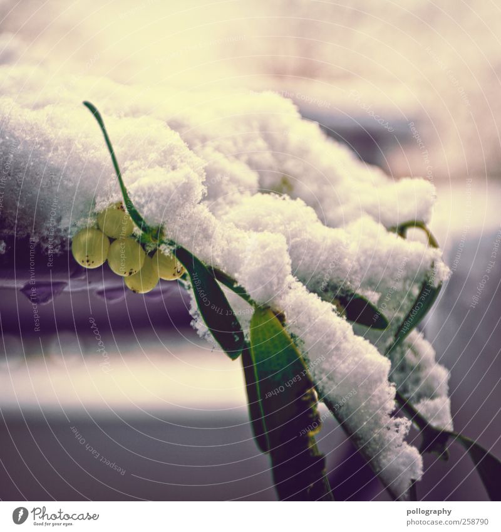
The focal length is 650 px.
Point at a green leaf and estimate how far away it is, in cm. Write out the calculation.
Location: (286, 410)
Edge pixels: (263, 309), (307, 499)
Span in the image = √((307 - 263)² + (499 - 309)²) = 195 px
Real span ≈ 4.2 cm
Distance from the camera = focal length × real span / span in the image = 650 × 4.2 / 195 = 14.0 cm
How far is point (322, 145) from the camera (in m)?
0.14
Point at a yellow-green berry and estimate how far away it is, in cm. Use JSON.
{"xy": [90, 247], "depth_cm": 13.7}
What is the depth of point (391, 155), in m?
0.14
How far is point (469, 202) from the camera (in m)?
0.14
